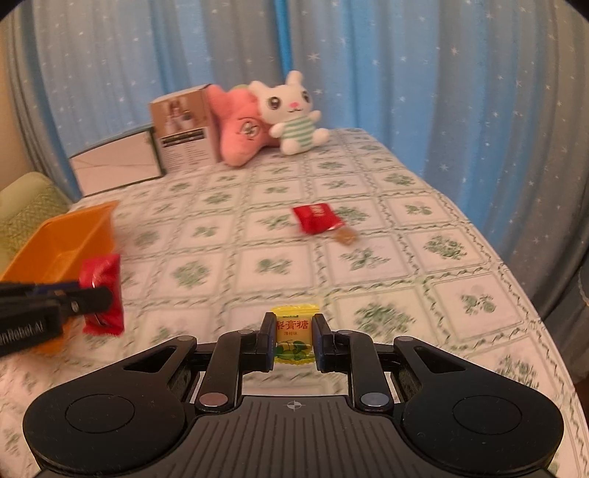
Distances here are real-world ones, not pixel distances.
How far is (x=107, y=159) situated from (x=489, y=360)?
0.79 metres

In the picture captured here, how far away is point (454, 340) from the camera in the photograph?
200 mm

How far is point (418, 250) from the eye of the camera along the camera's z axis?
295 mm

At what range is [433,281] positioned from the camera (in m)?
0.26

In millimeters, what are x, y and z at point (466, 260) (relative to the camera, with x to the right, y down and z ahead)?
(198, 7, 271)

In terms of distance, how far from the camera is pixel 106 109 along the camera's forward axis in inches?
31.85

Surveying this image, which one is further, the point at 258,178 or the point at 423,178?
the point at 423,178

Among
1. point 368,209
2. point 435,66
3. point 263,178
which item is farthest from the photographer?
point 435,66

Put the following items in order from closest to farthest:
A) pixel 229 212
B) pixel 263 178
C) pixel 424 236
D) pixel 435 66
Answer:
pixel 424 236 < pixel 229 212 < pixel 263 178 < pixel 435 66

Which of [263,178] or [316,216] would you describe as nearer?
[316,216]

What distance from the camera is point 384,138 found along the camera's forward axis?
0.76m

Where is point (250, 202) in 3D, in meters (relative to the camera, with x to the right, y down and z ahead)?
(-0.067, -0.080, 0.416)

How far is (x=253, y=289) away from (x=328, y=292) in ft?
0.25

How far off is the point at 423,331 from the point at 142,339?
26.8cm

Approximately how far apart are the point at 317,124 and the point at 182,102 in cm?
38.0

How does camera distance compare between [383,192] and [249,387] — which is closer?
[249,387]

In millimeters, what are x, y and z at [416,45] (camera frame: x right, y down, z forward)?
(344, -585, 543)

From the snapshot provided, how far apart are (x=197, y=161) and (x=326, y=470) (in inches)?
25.45

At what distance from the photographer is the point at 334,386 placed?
0.19 metres

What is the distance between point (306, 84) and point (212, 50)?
33.3 centimetres

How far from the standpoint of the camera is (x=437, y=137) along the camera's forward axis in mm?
708

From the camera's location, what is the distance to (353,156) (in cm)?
52.9

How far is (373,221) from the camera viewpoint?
1.142 feet
